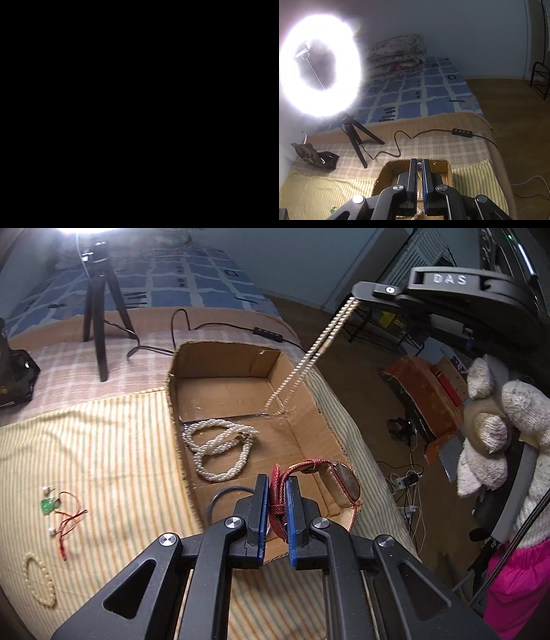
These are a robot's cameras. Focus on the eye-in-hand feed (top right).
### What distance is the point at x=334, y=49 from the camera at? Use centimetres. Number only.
21.1

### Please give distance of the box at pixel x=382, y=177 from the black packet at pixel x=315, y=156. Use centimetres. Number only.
30.1

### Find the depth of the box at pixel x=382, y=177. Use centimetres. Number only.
28.5

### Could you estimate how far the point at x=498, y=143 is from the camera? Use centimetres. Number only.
70.6

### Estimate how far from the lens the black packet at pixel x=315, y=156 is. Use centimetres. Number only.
35.5

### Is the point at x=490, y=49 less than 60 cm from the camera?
no

